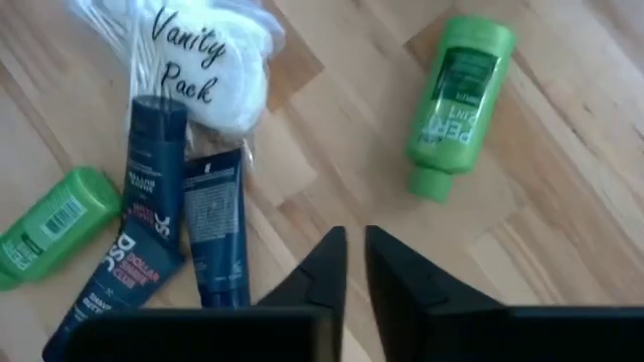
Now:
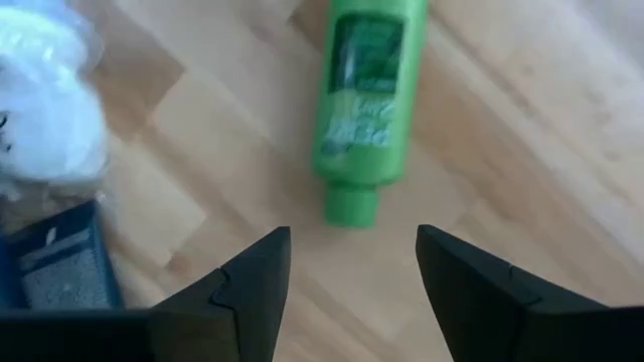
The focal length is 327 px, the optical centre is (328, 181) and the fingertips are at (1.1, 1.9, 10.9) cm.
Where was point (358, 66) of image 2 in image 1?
[457, 84]
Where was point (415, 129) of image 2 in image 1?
[487, 136]
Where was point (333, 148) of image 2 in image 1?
[427, 138]
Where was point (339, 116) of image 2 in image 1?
[437, 116]
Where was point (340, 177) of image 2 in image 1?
[427, 160]
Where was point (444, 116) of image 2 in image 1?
[511, 133]
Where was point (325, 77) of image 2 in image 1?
[430, 88]
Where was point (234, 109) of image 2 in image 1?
[354, 101]
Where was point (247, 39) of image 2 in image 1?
[371, 53]
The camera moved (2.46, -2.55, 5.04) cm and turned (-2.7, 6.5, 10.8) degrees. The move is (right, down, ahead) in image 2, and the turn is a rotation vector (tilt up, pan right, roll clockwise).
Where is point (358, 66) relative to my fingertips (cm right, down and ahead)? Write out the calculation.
Same point in image 1: (457, 84)
Lens distortion: small
Without the rotation = (457, 84) rotated by (2.7, -6.5, -10.8) degrees = (397, 52)
Parallax in x = 397 - 358 = 39 px
Pixels from centre = 397 - 328 = 69 px
Depth = (focal length · move right - pixels from centre · move ahead) / parallax = (327 · 2.46 - 69 · 5.04) / 39 = (804.42 - 347.76) / 39 = 456.66 / 39 = 11.7 cm
Right of the camera = (x - centre x) · depth / focal length = (358 - 328) · 11.7 / 327 = 1.1 cm
Down from the camera = (y - centre y) · depth / focal length = (66 - 181) · 11.7 / 327 = -4.1 cm
From the fingertips = (right, down, depth) - fingertips = (1.1, -4.1, 11.7) - (1.1, 1.9, 10.9) = (0.0, -6.0, 0.8) cm
Would the fingertips close on that exact spot? no
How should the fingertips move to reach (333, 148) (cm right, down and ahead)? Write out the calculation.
Same point in image 1: (427, 138)
Lens distortion: small
Without the rotation = (427, 138) rotated by (2.7, -6.5, -10.8) degrees = (378, 110)
Parallax in x = 378 - 333 = 45 px
Pixels from centre = 378 - 328 = 50 px
Depth = (focal length · move right - pixels from centre · move ahead) / parallax = (327 · 2.46 - 50 · 5.04) / 45 = (804.42 - 252) / 45 = 552.42 / 45 = 12.3 cm
Right of the camera = (x - centre x) · depth / focal length = (333 - 328) · 12.3 / 327 = 0.2 cm
Down from the camera = (y - centre y) · depth / focal length = (148 - 181) · 12.3 / 327 = -1.2 cm
From the fingertips = (right, down, depth) - fingertips = (0.2, -1.2, 12.3) - (1.1, 1.9, 10.9) = (-0.9, -3.1, 1.4) cm
Would the fingertips close on that exact spot? no
